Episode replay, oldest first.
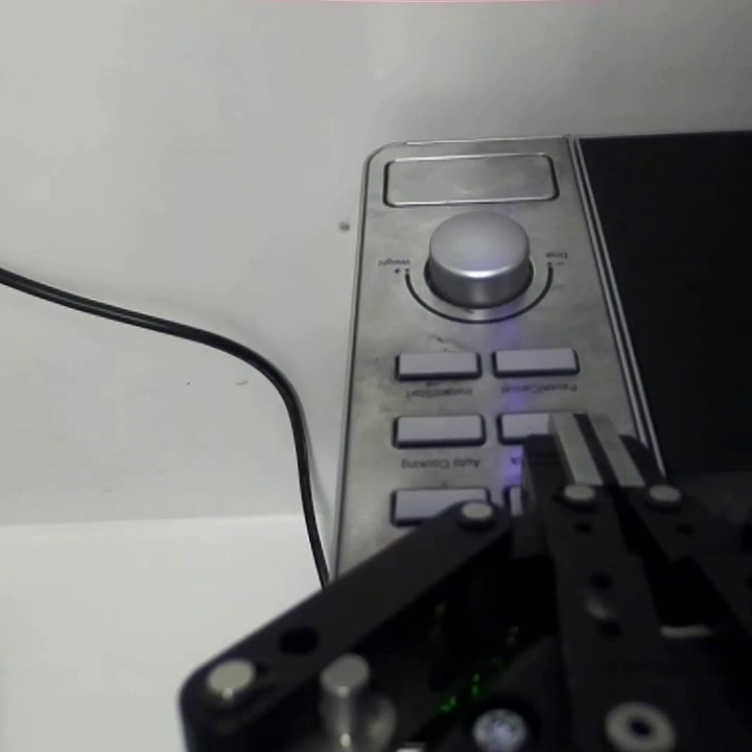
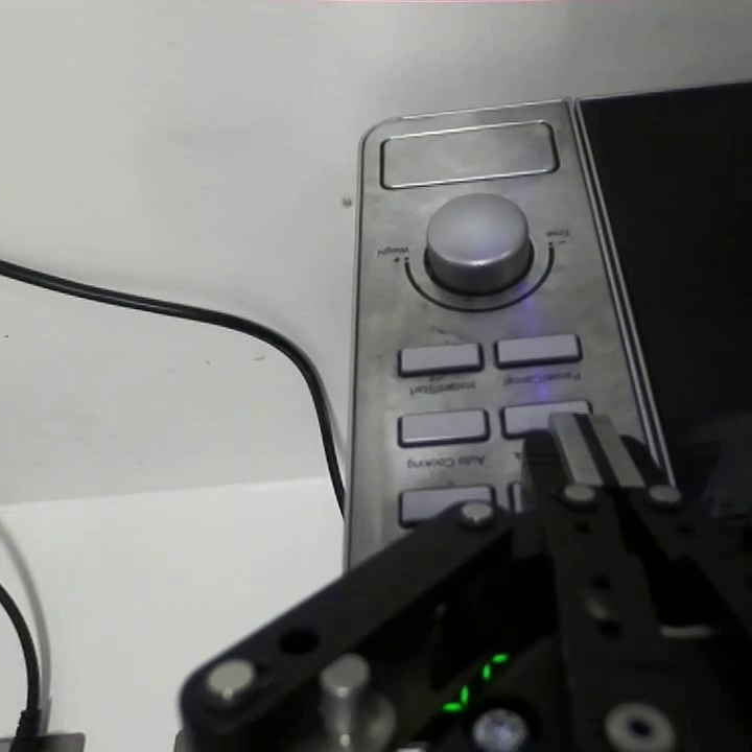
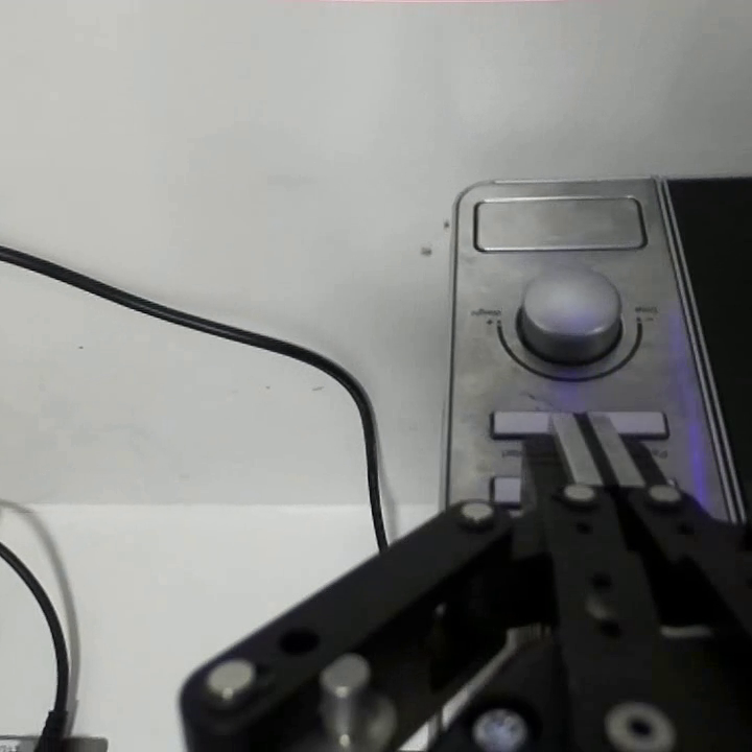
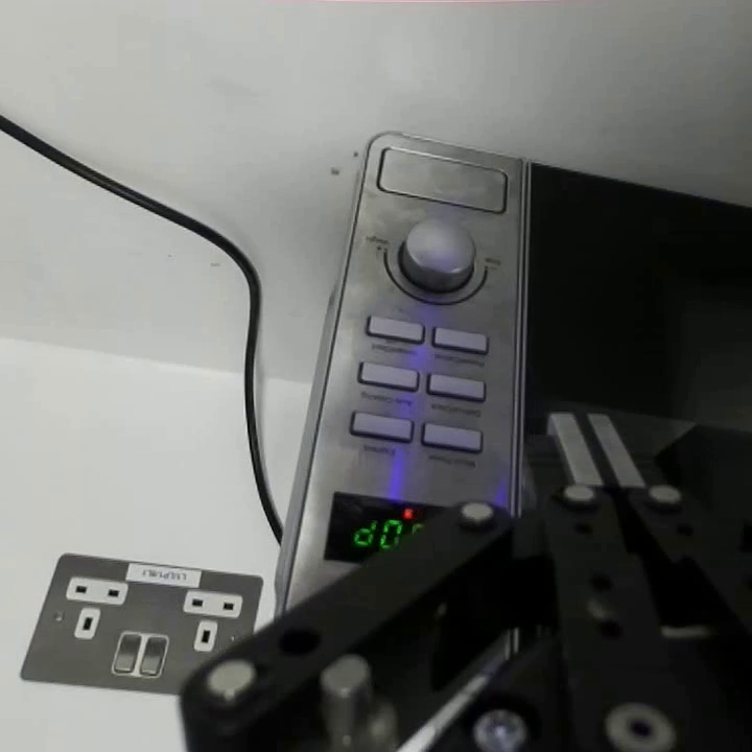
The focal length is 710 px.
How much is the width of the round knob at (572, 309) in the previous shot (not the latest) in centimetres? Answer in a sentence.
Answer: To fit around the round knob at (572, 309) in the previous shot (not the latest), the fingers should spread 3.1 cm.
